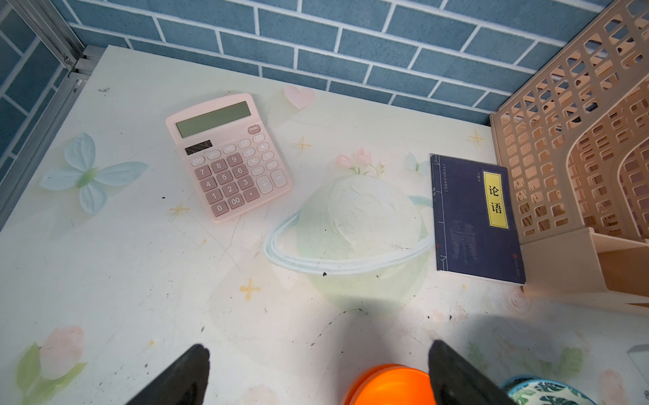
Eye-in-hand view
Point the gripper at the leaf-print bowl seen at (535, 391): going by the camera picture, up or down?
=> down
The navy book: left or right of the hand?
=> right
The leaf-print bowl seen at (535, 391), left or right of the fingertips, and how much? Don't use digits.
=> twenty-two centimetres to the right
fingertips—the pink calculator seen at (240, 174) distance? Don't use digits.
=> twenty-five centimetres
The navy book: how far in front of the fingers, along the direction the hand points? Don't use digits.
=> twenty-three centimetres
What is the remaining forward travel for the fingers to reach the leaf-print bowl seen at (535, 391)? Don't use digits.
=> seven centimetres
